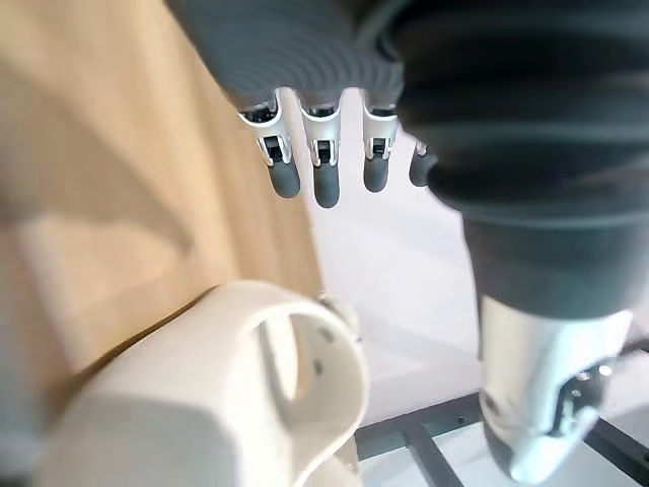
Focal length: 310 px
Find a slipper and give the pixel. I can't spot any slipper.
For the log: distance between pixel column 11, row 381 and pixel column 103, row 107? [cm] About 10.0 cm
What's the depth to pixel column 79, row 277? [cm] About 6.4 cm
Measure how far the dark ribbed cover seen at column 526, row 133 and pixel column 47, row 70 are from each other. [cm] About 12.4 cm
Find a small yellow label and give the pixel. I can't spot any small yellow label.
